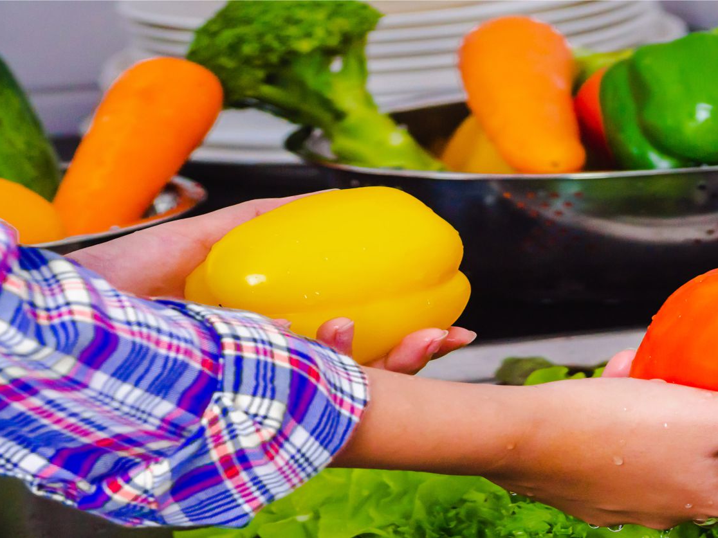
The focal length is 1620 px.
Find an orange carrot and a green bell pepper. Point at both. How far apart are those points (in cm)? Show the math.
Orange carrot: pixel (138, 143), depth: about 71.5 cm
Green bell pepper: pixel (706, 103), depth: about 65.8 cm
Offset in the image plane: about 24.5 cm
Depth offset = 71.5 - 65.8 = 5.7 cm
Straight-line distance = sqrt(offset in the image plane^2 + depth offset^2) = sqrt(24.5^2 + 5.7^2) = 25.2 cm
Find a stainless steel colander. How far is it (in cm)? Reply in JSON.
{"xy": [628, 216], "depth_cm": 65.1}
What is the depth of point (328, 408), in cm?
45.8
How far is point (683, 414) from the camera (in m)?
0.489
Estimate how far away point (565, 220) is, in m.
0.654
